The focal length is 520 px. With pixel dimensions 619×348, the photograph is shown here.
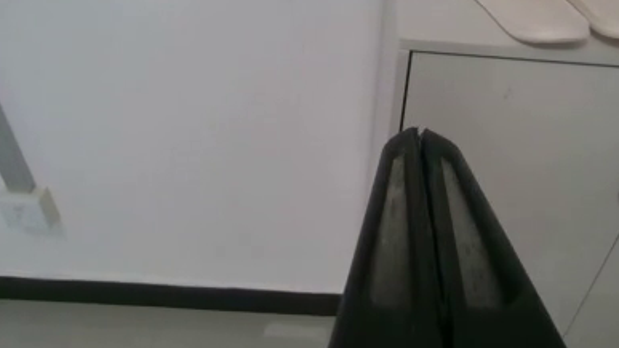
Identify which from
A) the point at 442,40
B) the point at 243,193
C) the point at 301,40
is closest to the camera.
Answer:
the point at 442,40

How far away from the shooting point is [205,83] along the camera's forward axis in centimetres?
60.6

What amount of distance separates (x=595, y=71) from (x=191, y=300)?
27.11 inches

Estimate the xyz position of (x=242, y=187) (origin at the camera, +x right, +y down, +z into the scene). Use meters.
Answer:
(-0.085, 0.017, 0.696)

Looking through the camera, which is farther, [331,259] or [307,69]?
[331,259]

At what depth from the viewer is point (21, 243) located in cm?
79.5

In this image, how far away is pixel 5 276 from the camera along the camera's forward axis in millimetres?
839

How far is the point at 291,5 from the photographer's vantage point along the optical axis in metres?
0.542

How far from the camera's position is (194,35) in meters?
0.573

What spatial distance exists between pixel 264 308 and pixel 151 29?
46.5 cm

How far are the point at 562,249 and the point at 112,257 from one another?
62.6 centimetres

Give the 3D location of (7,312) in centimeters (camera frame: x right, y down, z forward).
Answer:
(-45.5, 21.0, 85.4)

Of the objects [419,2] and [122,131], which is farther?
[122,131]

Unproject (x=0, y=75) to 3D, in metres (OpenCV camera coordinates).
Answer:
(-0.341, -0.110, 0.625)

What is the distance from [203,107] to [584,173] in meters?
0.423

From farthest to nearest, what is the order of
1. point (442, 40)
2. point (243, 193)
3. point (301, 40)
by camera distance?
point (243, 193) → point (301, 40) → point (442, 40)

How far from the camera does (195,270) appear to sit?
0.804 metres

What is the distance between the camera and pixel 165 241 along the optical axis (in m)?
0.769

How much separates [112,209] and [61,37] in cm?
24.5

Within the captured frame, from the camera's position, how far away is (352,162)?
65.5 centimetres

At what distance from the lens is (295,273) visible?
2.614ft

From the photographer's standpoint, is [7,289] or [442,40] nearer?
[442,40]

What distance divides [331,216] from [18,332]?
508 millimetres
